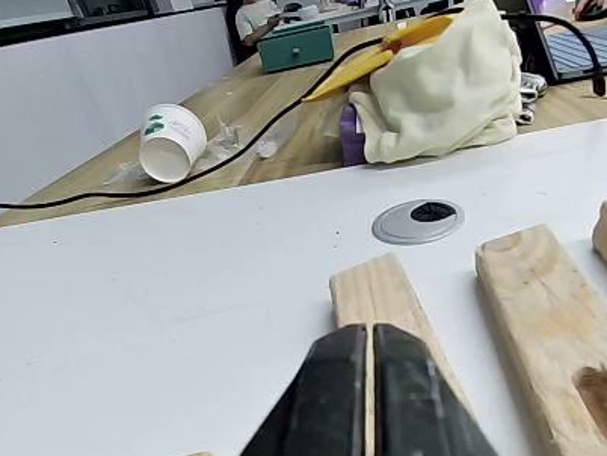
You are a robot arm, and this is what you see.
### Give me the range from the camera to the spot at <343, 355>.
Approximately 7.6 cm.

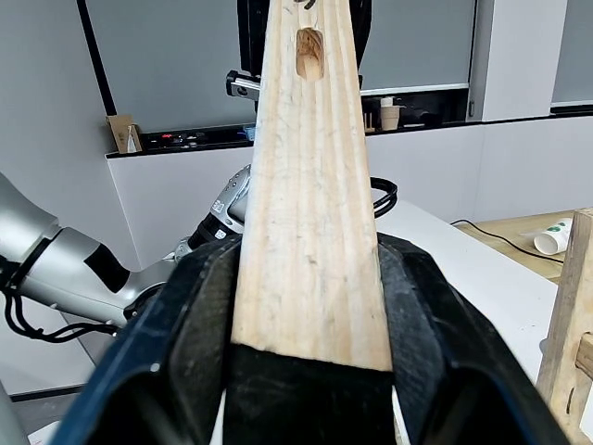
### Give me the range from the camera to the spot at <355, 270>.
Approximately 7.7 cm.

